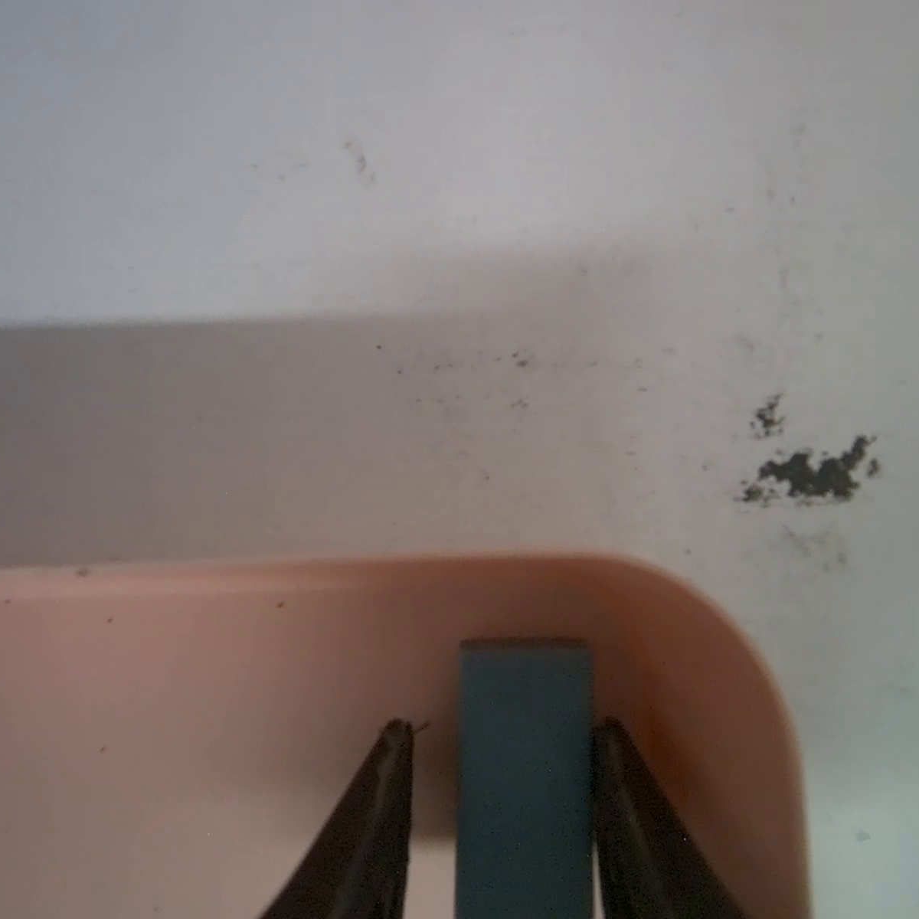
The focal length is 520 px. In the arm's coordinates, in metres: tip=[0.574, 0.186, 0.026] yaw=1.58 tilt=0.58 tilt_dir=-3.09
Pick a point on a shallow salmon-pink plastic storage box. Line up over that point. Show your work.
Shallow salmon-pink plastic storage box: pixel (60, 741)
Where the gripper would land: (506, 749)
Gap right in the image ≈ -0.088 m
Gap up in the image ≈ -0.001 m
Image right, in the arm's axes = (cos(yaw), sin(yaw)) = (cos(1.58), sin(1.58)) = (-0.009, 1.000)
Image up, in the arm's axes = (-sin(yaw), cos(yaw)) = (-1.000, -0.009)
Move = gap right × image right + gap up × image up = -0.088 × (-0.009, 1.000) + (-0.001) × (-1.000, -0.009) = (0.002, -0.088) m
New position = tip + move = (0.574, 0.186) + (0.002, -0.088) = (0.576, 0.098) m
Distance to move = √(0.002² + (-0.088)²) = 0.088 m
Lined up already (within 0.02 m)? 0.088 ≥ 0.02, so no
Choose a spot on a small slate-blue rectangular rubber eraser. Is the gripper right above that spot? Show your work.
Small slate-blue rectangular rubber eraser: pixel (525, 719)
Where the gripper would land: (506, 749)
Gap right in the image ≈ 0.003 m
Gap up in the image ≈ 0.007 m
Image right, in the arm's axes = (cos(yaw), sin(yaw)) = (cos(1.58), sin(1.58)) = (-0.009, 1.000)
Image up, in the arm's axes = (-sin(yaw), cos(yaw)) = (-1.000, -0.009)
Move = gap right × image right + gap up × image up = 0.003 × (-0.009, 1.000) + 0.007 × (-1.000, -0.009) = (-0.007, 0.003) m
New position = tip + move = (0.574, 0.186) + (-0.007, 0.003) = (0.567, 0.189) m
Distance to move = √((-0.007)² + 0.003²) = 0.008 m
Lined up (within 0.02 m)? 0.008 < 0.02, so yes
